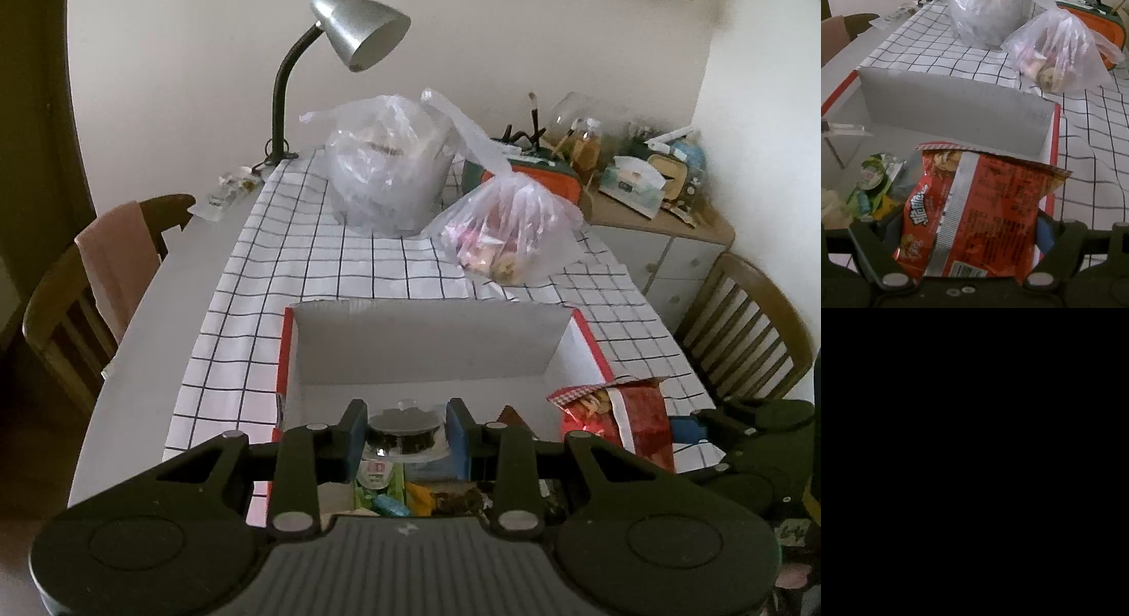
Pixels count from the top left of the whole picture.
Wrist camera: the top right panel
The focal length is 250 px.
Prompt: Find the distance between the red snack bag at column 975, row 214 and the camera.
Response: Roughly 11.9 centimetres from the viewpoint.

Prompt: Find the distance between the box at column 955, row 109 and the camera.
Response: Roughly 32.1 centimetres from the viewpoint.

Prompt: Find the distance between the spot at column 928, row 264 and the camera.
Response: Roughly 10.8 centimetres from the viewpoint.

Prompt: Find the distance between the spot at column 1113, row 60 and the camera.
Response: Roughly 40.9 centimetres from the viewpoint.

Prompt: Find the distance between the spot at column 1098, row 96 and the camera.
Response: Roughly 45.7 centimetres from the viewpoint.

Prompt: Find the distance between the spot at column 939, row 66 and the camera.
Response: Roughly 48.3 centimetres from the viewpoint.

